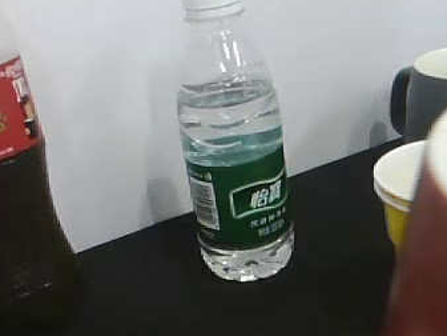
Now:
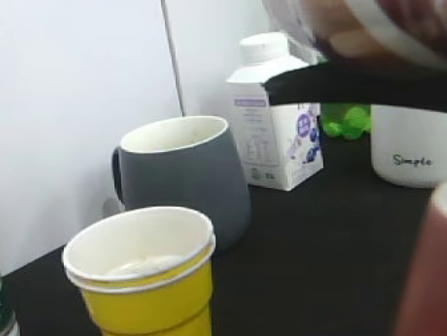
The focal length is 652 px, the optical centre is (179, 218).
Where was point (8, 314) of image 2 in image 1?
[289, 219]
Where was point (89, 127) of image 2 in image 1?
[375, 45]
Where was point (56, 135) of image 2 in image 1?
[341, 50]
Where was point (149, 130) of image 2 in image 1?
out of view
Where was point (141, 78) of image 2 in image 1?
out of view
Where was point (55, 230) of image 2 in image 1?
[322, 146]
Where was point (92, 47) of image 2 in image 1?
out of view
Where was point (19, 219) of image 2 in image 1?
[291, 131]
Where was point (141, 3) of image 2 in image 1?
out of view
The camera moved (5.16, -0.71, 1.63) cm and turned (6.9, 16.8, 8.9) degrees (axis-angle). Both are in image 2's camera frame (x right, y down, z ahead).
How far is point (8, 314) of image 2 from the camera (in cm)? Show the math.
In image 1: (289, 219)
Lens distortion: small
Corrected for the turn = (289, 219) rotated by (-6.9, -16.8, -8.9) degrees = (102, 296)
Parallax in x = 102 − 8 = 94 px
Pixels from centre = 102 − 179 = -77 px
Depth = (focal length × move right − pixels from centre × move ahead) ÷ parallax = (652 × 5.16 − (-77) × 1.63) ÷ 94 = (3364.32 − (-125.51)) ÷ 94 = 3489.83 ÷ 94 = 37.1 cm
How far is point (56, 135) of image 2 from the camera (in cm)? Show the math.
In image 1: (341, 50)
Lens distortion: small
Corrected for the turn = (341, 50) rotated by (-6.9, -16.8, -8.9) degrees = (125, 127)
Parallax in x = 125 − 56 = 69 px
Pixels from centre = 125 − 179 = -54 px
Depth = (focal length × move right − pixels from centre × move ahead) ÷ parallax = (652 × 5.16 − (-54) × 1.63) ÷ 69 = (3364.32 − (-88.02)) ÷ 69 = 3452.34 ÷ 69 = 50.0 cm
